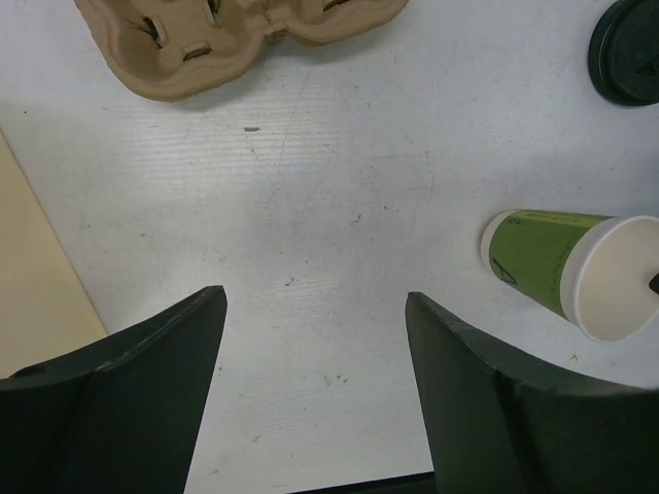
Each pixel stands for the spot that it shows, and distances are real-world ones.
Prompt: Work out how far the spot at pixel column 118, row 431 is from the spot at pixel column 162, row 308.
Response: 28.7 centimetres

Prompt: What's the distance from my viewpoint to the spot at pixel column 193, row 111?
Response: 31.5 centimetres

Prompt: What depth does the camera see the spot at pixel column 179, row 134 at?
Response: 31.8 centimetres

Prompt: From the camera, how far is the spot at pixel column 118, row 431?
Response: 7.7 centimetres

